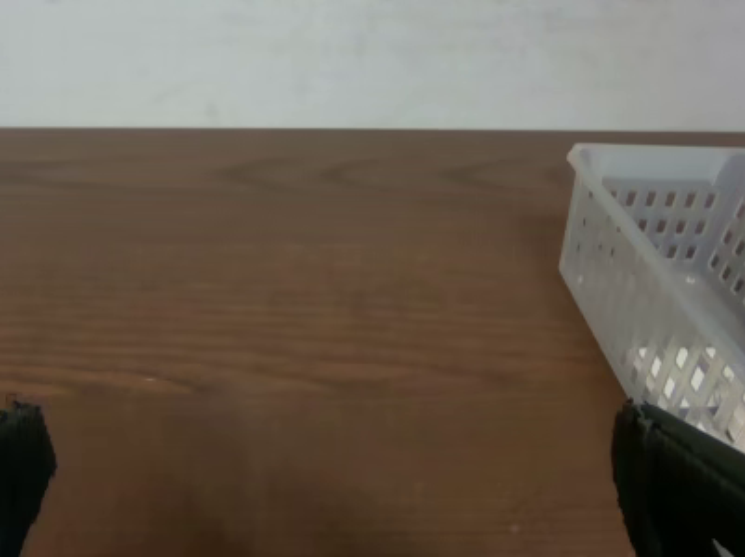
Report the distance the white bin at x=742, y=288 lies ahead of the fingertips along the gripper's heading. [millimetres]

254 millimetres.

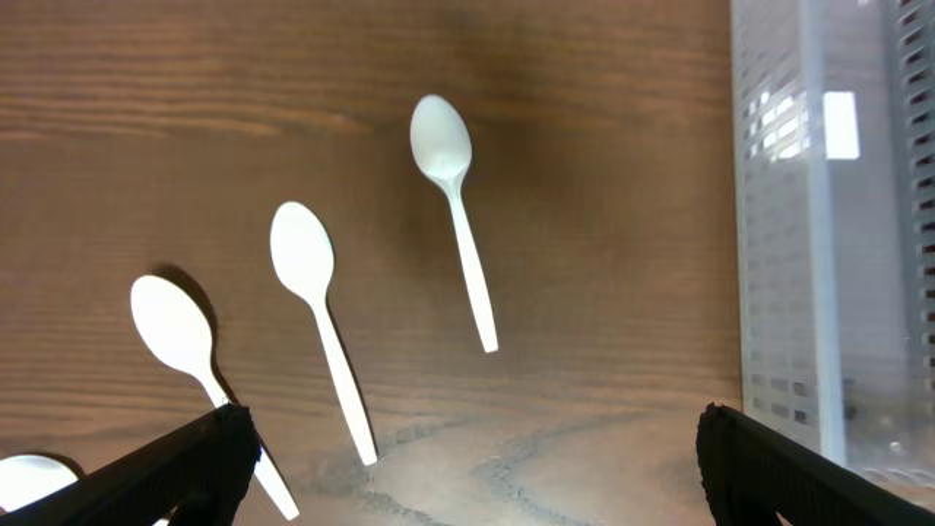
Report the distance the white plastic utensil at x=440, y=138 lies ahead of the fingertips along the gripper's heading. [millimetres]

238 millimetres.

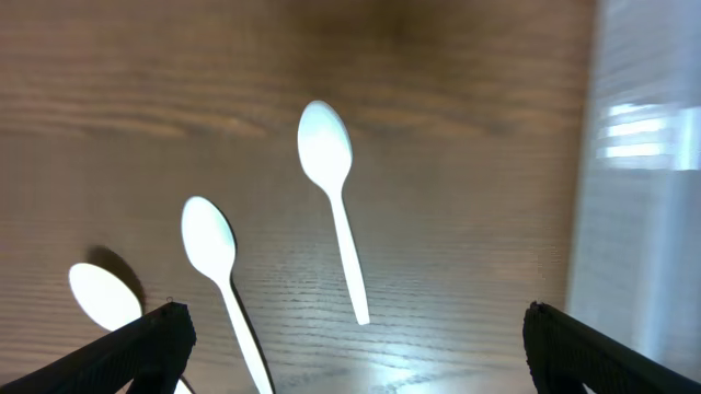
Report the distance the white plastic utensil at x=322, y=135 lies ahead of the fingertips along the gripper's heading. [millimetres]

183 millimetres.

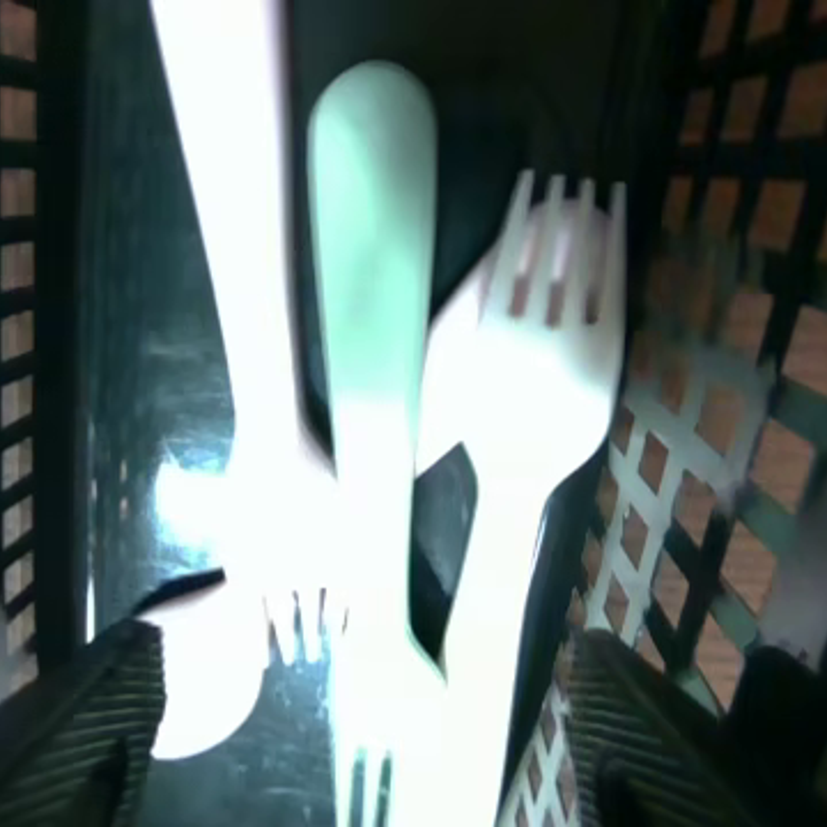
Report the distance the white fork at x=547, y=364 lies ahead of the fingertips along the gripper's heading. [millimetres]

50 millimetres.

